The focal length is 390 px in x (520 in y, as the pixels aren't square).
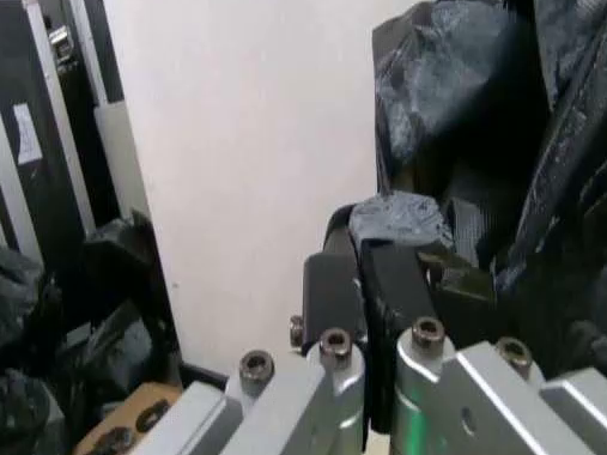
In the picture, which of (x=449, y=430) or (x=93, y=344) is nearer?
(x=449, y=430)

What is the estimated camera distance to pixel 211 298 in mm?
744

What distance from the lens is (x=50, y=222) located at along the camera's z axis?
103.5cm

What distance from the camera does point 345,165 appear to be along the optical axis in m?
0.513

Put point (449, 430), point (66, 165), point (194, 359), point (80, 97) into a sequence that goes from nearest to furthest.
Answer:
1. point (449, 430)
2. point (194, 359)
3. point (66, 165)
4. point (80, 97)

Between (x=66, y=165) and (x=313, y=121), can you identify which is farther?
(x=66, y=165)

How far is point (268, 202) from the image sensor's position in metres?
0.605

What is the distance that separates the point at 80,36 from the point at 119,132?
42.2 centimetres

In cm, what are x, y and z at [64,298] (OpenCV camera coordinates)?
(-65.3, 14.6, 106.8)

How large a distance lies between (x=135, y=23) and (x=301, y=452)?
738mm

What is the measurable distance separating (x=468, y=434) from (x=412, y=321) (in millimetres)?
24

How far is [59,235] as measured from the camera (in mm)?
1050

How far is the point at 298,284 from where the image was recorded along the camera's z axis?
2.004 feet

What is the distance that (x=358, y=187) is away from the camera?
512mm

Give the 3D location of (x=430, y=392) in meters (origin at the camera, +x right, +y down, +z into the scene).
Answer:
(0.028, 0.027, 0.085)

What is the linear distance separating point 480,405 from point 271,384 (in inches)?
1.57

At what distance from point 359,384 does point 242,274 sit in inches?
23.84

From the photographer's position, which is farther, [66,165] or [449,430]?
[66,165]

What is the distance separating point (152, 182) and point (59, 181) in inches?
17.79

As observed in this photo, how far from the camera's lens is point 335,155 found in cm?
51.8

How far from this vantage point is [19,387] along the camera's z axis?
69.5cm

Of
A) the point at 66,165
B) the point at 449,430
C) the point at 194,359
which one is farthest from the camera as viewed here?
the point at 66,165

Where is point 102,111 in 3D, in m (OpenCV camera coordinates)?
(-0.553, -0.238, 1.082)
